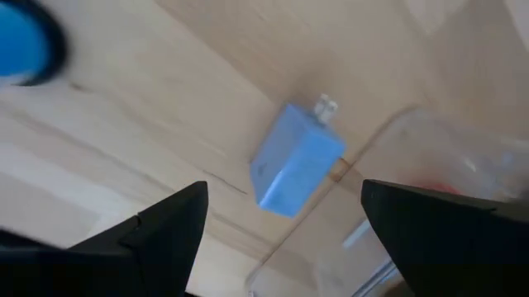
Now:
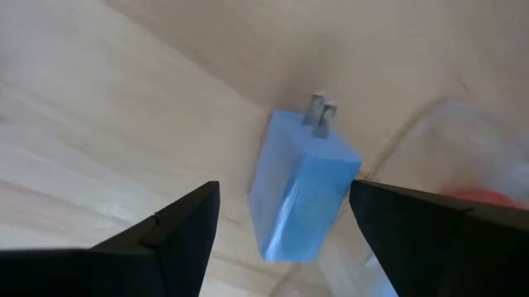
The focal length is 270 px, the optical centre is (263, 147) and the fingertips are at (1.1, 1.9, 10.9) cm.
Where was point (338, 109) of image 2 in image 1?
[335, 108]
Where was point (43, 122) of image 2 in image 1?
[105, 93]
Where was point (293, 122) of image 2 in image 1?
[301, 113]
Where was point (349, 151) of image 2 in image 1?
[338, 139]
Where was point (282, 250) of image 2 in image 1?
[273, 202]
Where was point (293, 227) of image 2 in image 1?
[284, 188]
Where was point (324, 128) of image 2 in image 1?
[321, 120]
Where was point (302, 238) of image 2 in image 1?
[291, 196]
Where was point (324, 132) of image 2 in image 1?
[323, 123]
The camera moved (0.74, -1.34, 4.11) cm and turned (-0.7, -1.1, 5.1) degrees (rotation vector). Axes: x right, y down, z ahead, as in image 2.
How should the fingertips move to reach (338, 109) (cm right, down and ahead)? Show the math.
Same point in image 1: (335, 108)
Lens distortion: small, but the shift is too small to rely on once the turn is undone
Depth by eye ≈ 14.3 cm
Right of the camera = (x − centre x) × depth ÷ focal length = (338 − 263) × 14.3 ÷ 270 = 4.0 cm
Down from the camera = (y − centre y) × depth ÷ focal length = (109 − 147) × 14.3 ÷ 270 = -2.0 cm
From the fingertips = (right, down, depth) − fingertips = (4.0, -2.0, 14.3) − (1.1, 1.9, 10.9) = (2.9, -3.9, 3.4) cm
Would closing now pinch that exact spot? no
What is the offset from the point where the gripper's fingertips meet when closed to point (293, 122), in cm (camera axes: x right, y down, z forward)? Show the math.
Same point in image 1: (301, 113)
Lens distortion: small
With the camera's turn undone = (301, 113) rotated by (0.7, 1.1, -5.1) degrees = (303, 106)
Disparity in y = 106 − 122 = -16 px
Pixels from centre = 106 − 147 = -41 px
Depth = (focal length × move down − pixels from centre × move ahead) ÷ disparity = (270 × (-1.34) − (-41) × 4.11) ÷ (-16) = (-361.8 − (-168.51)) ÷ (-16) = -193.29 ÷ (-16) = 12.1 cm
Right of the camera = (x − centre x) × depth ÷ focal length = (293 − 263) × 12.1 ÷ 270 = 1.3 cm
Down from the camera = (y − centre y) × depth ÷ focal length = (122 − 147) × 12.1 ÷ 270 = -1.1 cm
From the fingertips = (right, down, depth) − fingertips = (1.3, -1.1, 12.1) − (1.1, 1.9, 10.9) = (0.2, -3.0, 1.2) cm
Would closing now pinch that exact spot? no
